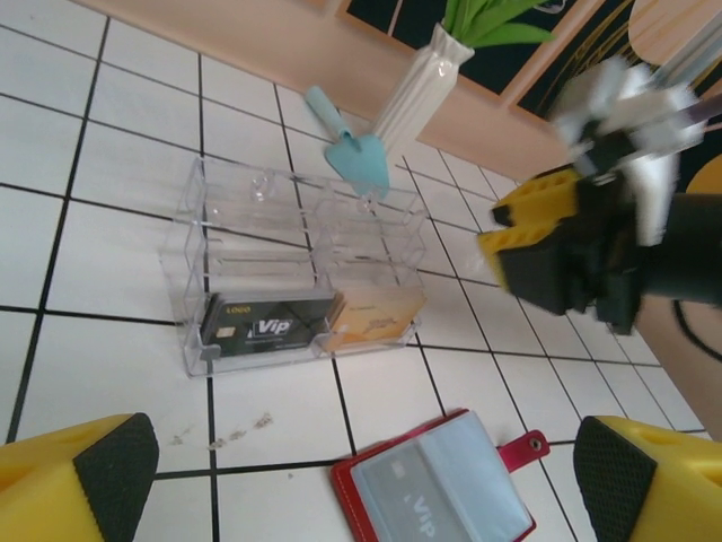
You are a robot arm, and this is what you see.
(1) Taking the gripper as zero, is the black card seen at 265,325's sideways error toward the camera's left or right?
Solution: Left
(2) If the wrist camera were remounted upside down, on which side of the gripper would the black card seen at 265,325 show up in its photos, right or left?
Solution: Right
